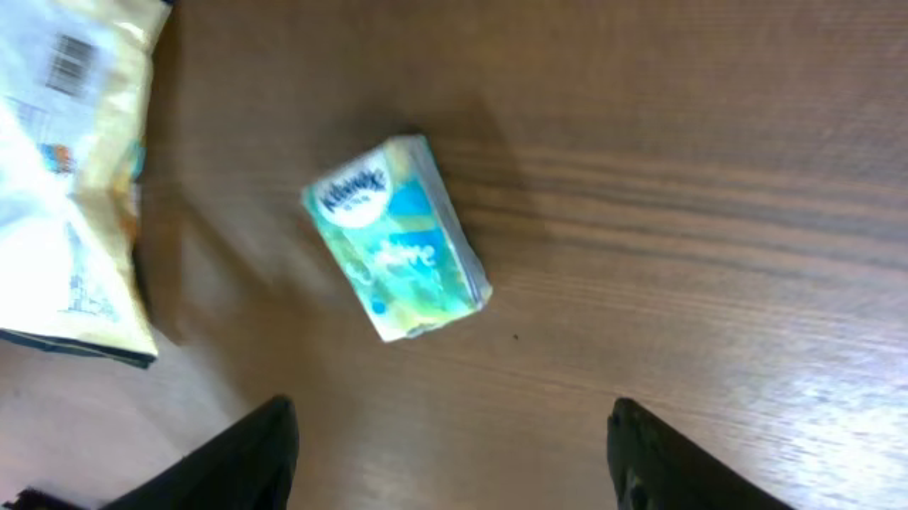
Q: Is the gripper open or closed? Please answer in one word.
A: Open
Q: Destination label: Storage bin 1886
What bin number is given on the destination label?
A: Storage bin 1886
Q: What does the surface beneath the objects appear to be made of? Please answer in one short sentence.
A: The surface appears to be made of wood.
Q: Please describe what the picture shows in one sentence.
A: The picture shows a small blue and green packet lying on a brown wooden surface, with part of a shiny bag at the left and two dark gripper fingers at the bottom edge.
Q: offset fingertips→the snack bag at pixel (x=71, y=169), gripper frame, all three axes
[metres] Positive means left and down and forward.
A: (0.18, -0.02, 0.15)
